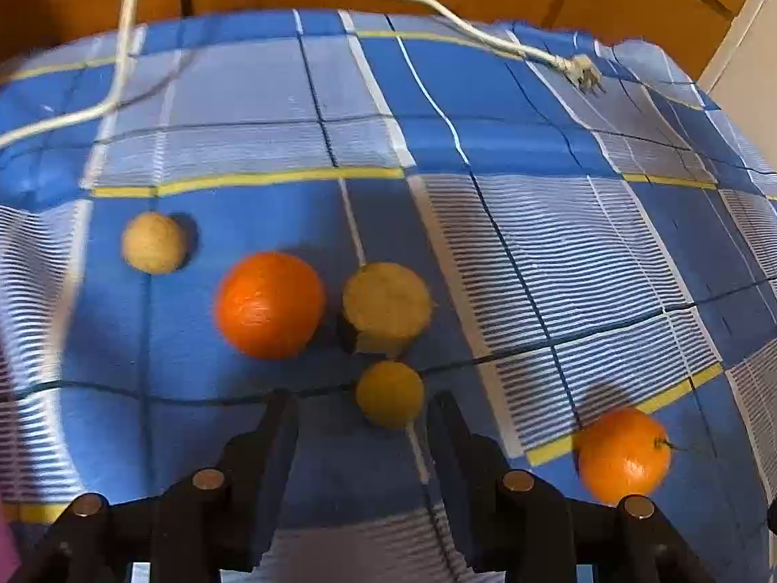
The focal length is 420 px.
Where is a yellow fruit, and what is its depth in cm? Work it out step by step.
Pixel: (388, 388)
Endpoints: (375, 423), (404, 364)
Size in pixels = √((404 − 375)² + (423 − 364)²) = 66 px
True size ≈ 2.3 cm
Depth = focal length × true size ÷ size in pixels = 420 × 2.3 ÷ 66 = 14.6 cm
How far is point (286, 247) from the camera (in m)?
0.181
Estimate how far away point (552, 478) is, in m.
0.144
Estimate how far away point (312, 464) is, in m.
0.137
